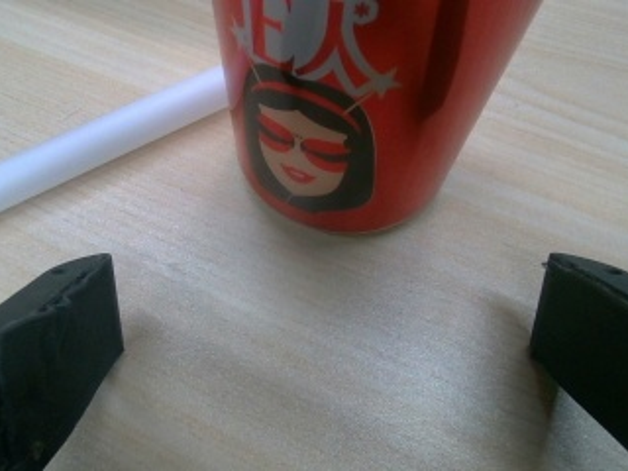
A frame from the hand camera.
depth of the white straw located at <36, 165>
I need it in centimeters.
10.8 cm.
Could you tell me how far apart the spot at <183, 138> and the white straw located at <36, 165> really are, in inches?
1.6 in.
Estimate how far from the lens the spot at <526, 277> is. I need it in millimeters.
109 mm.
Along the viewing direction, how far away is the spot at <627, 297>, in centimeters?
6.7 cm.
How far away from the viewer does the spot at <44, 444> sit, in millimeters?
59 mm.
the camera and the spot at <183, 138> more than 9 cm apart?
Yes.
